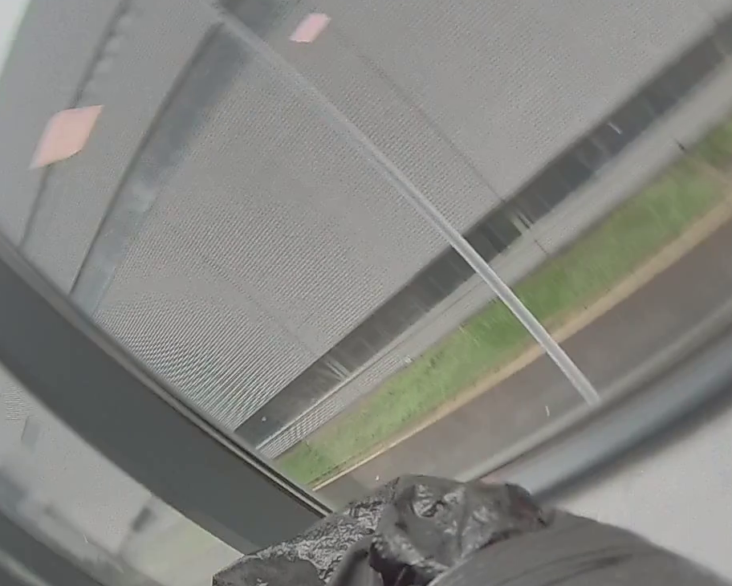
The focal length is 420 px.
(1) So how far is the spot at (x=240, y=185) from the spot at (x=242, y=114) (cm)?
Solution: 9.9 centimetres.
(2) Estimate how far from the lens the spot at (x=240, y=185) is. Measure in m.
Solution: 0.574 metres.
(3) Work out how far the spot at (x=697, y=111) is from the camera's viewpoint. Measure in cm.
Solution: 41.9 centimetres.
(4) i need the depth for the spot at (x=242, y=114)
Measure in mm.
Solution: 539 millimetres.
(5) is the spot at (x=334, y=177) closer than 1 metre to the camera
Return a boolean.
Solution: True
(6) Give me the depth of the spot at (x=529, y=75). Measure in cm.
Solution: 46.2 centimetres.
